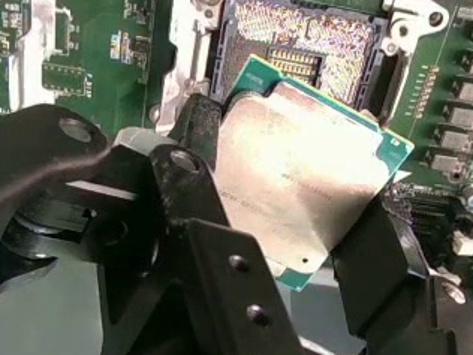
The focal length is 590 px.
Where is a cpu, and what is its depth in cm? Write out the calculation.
Position in the image: (303, 164)
Edges: (218, 135), (357, 219)
Span in the image = sqrt((357 - 218)^2 + (219 - 135)^2) = 162 px
Physical span: about 3.9 cm
Distance from the camera = focal length * physical span / span in the image = 590 * 3.9 / 162 = 14.2 cm
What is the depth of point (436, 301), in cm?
11.6
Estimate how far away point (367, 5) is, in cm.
21.2
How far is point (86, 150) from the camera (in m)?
0.104
